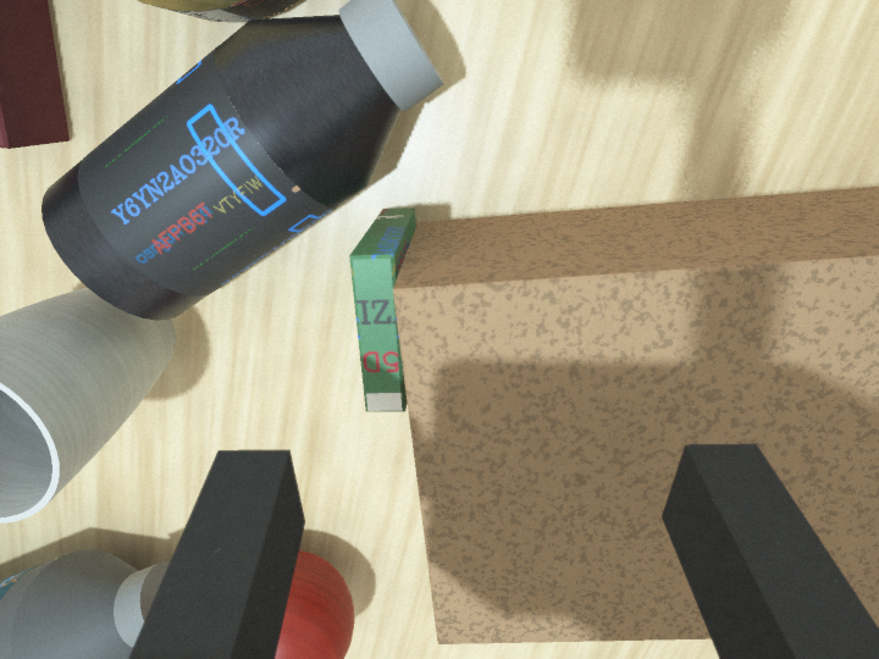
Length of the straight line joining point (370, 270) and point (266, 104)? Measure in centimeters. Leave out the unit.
5
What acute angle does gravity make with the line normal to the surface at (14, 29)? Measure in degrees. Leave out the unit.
90
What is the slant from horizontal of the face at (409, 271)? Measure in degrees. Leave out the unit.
90
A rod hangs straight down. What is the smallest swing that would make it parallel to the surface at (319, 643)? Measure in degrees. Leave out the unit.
39
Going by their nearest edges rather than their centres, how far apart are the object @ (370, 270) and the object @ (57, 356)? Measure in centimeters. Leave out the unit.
8
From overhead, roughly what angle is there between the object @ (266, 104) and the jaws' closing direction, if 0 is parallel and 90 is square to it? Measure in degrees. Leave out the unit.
33
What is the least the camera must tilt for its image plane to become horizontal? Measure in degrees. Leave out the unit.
23
